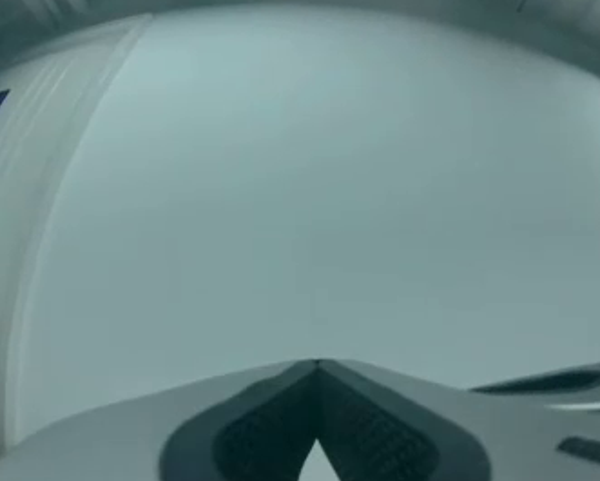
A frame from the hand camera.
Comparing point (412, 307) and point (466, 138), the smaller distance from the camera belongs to point (412, 307).
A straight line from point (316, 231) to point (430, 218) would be 19.7 centimetres long.
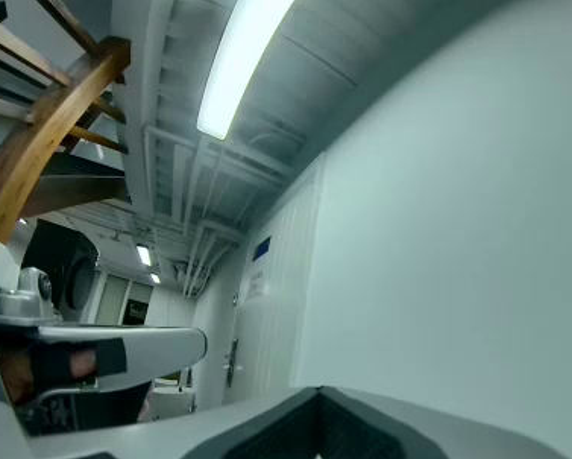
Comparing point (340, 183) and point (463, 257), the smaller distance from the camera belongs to point (463, 257).
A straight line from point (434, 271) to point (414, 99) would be 51.6 centimetres long.
